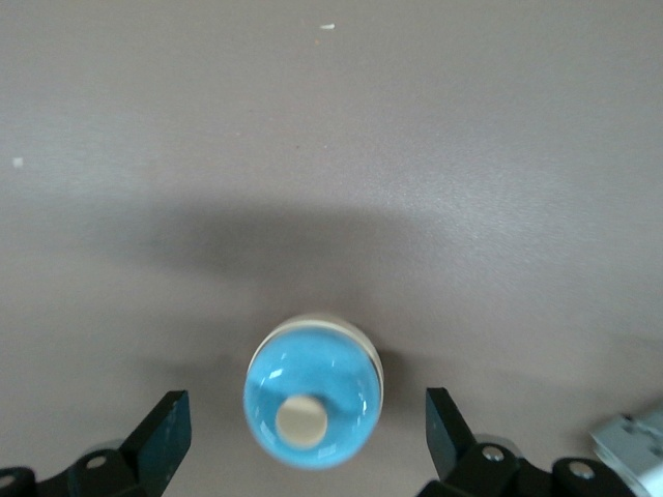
depth to the spot at <298, 200> (cm): 18.5
the spot at <629, 34> or the spot at <461, 428> in front: spot at <461, 428>
the spot at <495, 291> z-depth (cm): 17.8
which farther the spot at <324, 52> or the spot at <296, 357>: spot at <324, 52>
the spot at <81, 175> depth from viewpoint (cm): 19.5
straight-line distance the spot at <296, 357> to the spot at <629, 34> (cm): 19.1
estimated 3D distance, the spot at <495, 291> to the spot at <81, 175> (cm): 20.5
